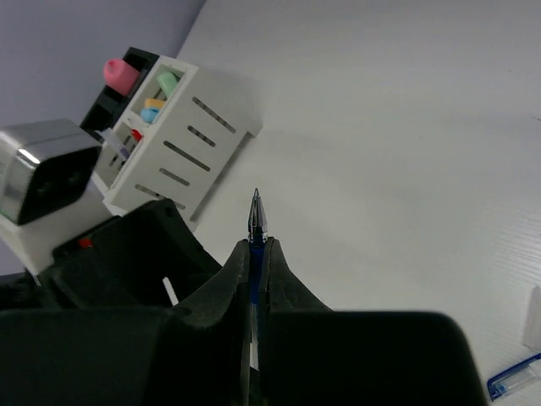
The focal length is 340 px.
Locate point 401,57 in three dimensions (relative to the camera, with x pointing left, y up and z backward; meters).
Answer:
(-0.151, 0.173, -0.387)

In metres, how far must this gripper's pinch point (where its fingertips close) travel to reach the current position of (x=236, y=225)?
0.289

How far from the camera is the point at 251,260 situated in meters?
0.121

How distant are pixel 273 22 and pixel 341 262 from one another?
0.433 metres

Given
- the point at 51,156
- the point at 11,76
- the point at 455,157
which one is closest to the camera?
the point at 51,156

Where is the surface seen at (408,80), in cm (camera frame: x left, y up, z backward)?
(-15.2, 13.9, -37.0)

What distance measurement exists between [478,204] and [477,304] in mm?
84

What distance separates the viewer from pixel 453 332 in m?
0.033

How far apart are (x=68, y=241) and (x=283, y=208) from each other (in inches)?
10.07

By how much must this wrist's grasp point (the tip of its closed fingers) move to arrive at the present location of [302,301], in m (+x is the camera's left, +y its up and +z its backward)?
(-0.013, -0.004, 0.067)

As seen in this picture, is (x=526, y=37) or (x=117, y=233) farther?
(x=526, y=37)

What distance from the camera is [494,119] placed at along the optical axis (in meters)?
0.303

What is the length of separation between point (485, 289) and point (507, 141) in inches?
5.19

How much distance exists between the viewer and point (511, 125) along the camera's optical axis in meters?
0.294

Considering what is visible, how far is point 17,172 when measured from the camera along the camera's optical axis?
0.478 ft

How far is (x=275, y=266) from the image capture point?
0.109m

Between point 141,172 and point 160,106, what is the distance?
0.087 m

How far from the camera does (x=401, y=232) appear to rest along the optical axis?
31.4 cm

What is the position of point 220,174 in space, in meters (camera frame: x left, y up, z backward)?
(0.076, 0.045, -0.489)

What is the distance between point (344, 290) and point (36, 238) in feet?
0.835

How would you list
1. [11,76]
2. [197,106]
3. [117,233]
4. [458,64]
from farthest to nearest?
[11,76]
[197,106]
[458,64]
[117,233]

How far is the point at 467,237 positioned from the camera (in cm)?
28.1

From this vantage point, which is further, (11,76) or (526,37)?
(11,76)

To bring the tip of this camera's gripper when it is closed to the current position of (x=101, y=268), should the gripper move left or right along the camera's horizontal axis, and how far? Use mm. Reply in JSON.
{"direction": "left", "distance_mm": 77}

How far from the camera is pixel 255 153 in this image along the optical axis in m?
0.464

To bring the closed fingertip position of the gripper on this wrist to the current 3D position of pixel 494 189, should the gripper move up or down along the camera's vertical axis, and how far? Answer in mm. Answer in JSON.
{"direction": "up", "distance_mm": 33}

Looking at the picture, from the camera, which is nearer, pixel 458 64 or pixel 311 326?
pixel 311 326
